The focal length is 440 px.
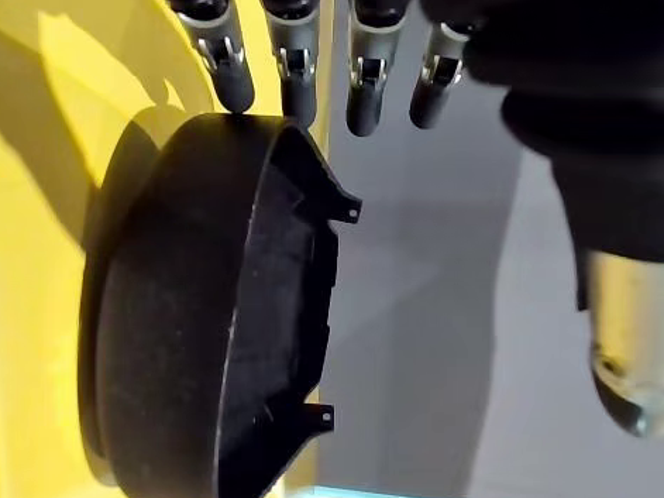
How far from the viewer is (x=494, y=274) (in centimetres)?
78.0

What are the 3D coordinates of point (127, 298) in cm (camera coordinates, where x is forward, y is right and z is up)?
(11.1, -5.3, -1.3)

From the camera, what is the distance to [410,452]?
828mm

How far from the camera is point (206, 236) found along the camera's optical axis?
11.0 cm

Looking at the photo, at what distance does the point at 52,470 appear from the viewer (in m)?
0.120

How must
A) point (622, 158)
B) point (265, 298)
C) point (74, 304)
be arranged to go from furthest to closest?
point (265, 298) > point (74, 304) > point (622, 158)

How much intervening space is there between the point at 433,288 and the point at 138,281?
730 mm

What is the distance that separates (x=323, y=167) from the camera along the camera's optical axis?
0.180 meters

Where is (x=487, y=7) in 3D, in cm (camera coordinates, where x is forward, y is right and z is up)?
(5.5, 1.8, 2.9)

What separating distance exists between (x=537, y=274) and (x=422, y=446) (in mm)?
381

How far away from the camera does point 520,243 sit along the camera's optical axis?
0.769 meters

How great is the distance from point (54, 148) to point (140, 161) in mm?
39

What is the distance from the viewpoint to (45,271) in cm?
11.5

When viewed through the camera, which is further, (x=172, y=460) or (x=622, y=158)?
(x=172, y=460)

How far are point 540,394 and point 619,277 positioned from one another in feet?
2.662

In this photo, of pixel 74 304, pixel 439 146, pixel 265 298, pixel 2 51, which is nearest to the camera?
pixel 2 51

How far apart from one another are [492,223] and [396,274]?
18.6 cm

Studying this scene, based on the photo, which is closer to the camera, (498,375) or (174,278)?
(174,278)

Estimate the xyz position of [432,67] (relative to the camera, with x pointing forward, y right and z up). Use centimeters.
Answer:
(14.8, 3.2, 5.9)

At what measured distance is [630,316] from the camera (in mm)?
85

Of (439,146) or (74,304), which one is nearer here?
(74,304)

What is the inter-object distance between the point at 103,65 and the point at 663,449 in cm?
97.6

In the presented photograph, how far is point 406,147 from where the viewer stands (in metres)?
0.792
